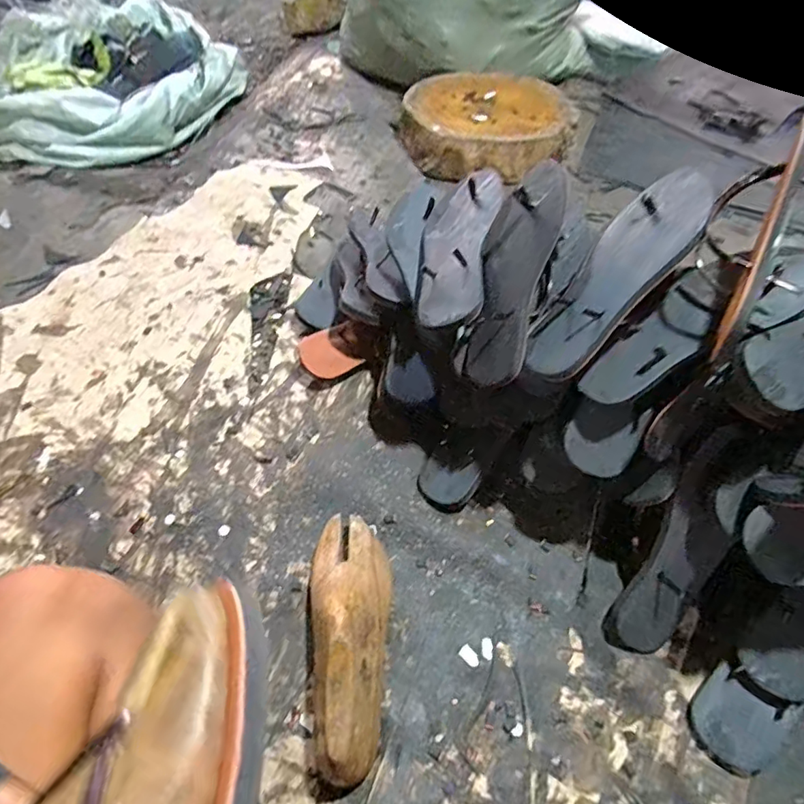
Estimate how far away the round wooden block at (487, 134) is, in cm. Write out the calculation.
Endpoints: (398, 123), (576, 130)
True size ≈ 39.0 cm
Apparent size = √((576 − 398)² + (130 − 123)²) = 178 px
Focal length ≈ 530 px
Depth = focal length × true size ÷ apparent size = 530 × 39.0 ÷ 178 = 116.1 cm
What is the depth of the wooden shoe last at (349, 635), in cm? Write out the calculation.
Endpoints: (349, 515), (349, 788)
True size ≈ 26.5 cm
Apparent size = 788 − 515 = 273 px
Depth = focal length × true size ÷ apparent size = 530 × 26.5 ÷ 273 = 51.4 cm
